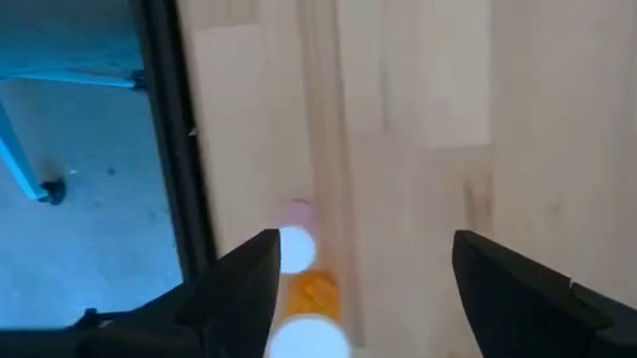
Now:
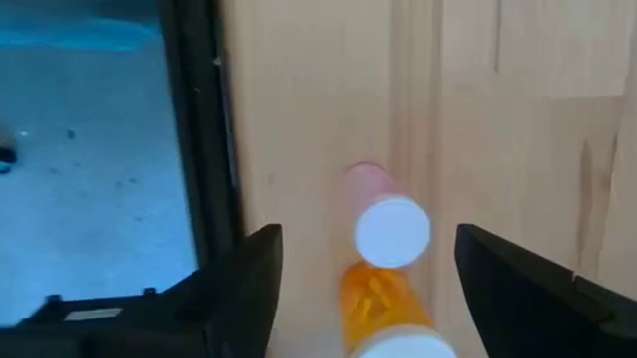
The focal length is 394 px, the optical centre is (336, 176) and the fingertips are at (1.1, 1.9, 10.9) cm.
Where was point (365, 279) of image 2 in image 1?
[303, 287]
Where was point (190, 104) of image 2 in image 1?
[175, 164]
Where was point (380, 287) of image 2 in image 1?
[313, 292]
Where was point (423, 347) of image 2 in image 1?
[318, 330]
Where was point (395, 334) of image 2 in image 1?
[300, 320]
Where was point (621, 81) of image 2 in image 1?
[487, 133]
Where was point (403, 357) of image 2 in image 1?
[306, 337]
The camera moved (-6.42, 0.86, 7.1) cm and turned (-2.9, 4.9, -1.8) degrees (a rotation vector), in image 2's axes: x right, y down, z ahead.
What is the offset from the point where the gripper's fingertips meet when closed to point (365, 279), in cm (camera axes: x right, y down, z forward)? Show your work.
Match in image 1: (303, 287)
Lens distortion: small
Corrected for the turn = (303, 287) rotated by (2.9, -4.9, 1.8) degrees = (266, 265)
Disparity in x = 266 − 365 = -99 px
Pixels from centre = 266 − 336 = -70 px
Depth = (focal length × move right − pixels from centre × move ahead) ÷ disparity = (394 × (-6.42) − (-70) × 7.1) ÷ (-99) = (-2529.48 − (-497)) ÷ (-99) = -2032.48 ÷ (-99) = 20.5 cm
Right of the camera = (x − centre x) × depth ÷ focal length = (365 − 336) × 20.5 ÷ 394 = 1.5 cm
Down from the camera = (y − centre y) × depth ÷ focal length = (279 − 176) × 20.5 ÷ 394 = 5.4 cm
Offset = (right, down, depth) − fingertips = (1.5, 5.4, 20.5) − (1.1, 1.9, 10.9) = (0.4, 3.5, 9.6) cm
Between the fingers? no
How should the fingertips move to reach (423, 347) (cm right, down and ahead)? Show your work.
Match in image 1: (318, 330)
Lens distortion: small
Corrected for the turn = (318, 330) rotated by (2.9, -4.9, 1.8) degrees = (280, 307)
Disparity in x = 280 − 423 = -143 px
Pixels from centre = 280 − 336 = -56 px
Depth = (focal length × move right − pixels from centre × move ahead) ÷ disparity = (394 × (-6.42) − (-56) × 7.1) ÷ (-143) = (-2529.48 − (-397.6)) ÷ (-143) = -2131.88 ÷ (-143) = 14.9 cm
Right of the camera = (x − centre x) × depth ÷ focal length = (423 − 336) × 14.9 ÷ 394 = 3.3 cm
Down from the camera = (y − centre y) × depth ÷ focal length = (347 − 176) × 14.9 ÷ 394 = 6.5 cm
Offset = (right, down, depth) − fingertips = (3.3, 6.5, 14.9) − (1.1, 1.9, 10.9) = (2.2, 4.6, 4.0) cm
Between the fingers? no
